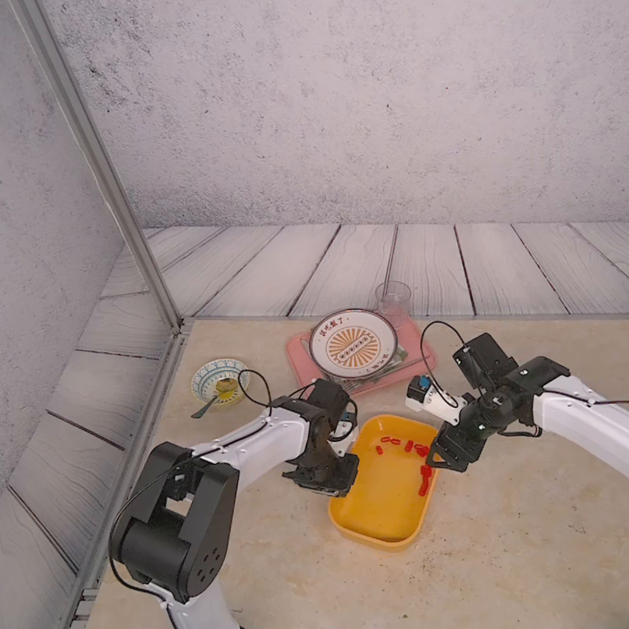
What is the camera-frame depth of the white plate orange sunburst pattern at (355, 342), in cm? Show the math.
Opposite edges: (313, 333), (397, 352)
Real size ≈ 20.2 cm
Apparent size = √((397 - 313)² + (352 - 333)²) = 86 px
Focal length ≈ 510 px
Depth = focal length · real size / apparent size = 510 · 20.2 / 86 = 119.8 cm
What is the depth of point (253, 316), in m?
1.26
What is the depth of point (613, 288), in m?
1.21
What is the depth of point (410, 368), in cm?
113.6
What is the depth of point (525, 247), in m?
1.13
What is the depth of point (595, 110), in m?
0.91
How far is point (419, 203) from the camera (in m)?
1.04
